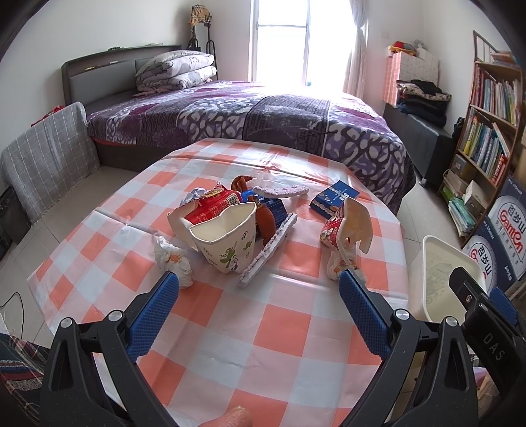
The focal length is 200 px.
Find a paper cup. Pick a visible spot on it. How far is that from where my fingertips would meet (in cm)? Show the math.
Where the fingertips would meet: at (258, 270), depth ≈ 13.1 cm
Paper cup: at (227, 240), depth ≈ 21.2 cm
Ahead = object depth - fingertip depth = 21.2 - 13.1 = 8.1 cm
Right of the fingertips ≈ -3.3 cm
Down from the fingertips ≈ -1.1 cm
Straight-line distance = √(ahead² + right² + down²) = √(8.1² + (-3.3)² + (-1.1)²) = 8.8 cm
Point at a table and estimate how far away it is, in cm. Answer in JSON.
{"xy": [283, 325], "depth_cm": 20.8}
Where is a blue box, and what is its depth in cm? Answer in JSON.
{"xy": [332, 199], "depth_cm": 35.7}
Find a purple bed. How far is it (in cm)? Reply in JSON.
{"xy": [247, 115], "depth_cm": 59.8}
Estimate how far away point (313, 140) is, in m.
0.557
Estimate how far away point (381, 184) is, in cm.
51.3
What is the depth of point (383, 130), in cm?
55.4
